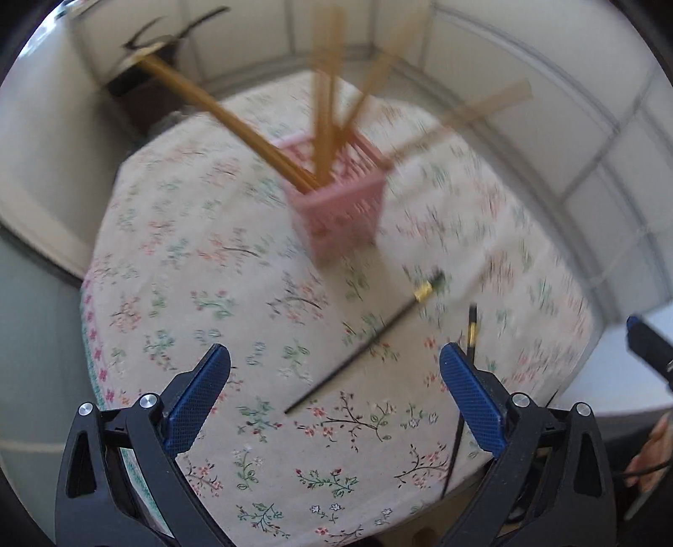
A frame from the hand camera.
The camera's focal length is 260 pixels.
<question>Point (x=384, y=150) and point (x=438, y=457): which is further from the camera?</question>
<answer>point (x=384, y=150)</answer>
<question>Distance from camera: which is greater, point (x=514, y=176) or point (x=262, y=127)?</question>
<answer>point (x=514, y=176)</answer>
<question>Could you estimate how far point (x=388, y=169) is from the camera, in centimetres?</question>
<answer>17.1 cm</answer>
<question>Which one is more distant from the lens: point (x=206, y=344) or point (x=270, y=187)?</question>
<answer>point (x=270, y=187)</answer>
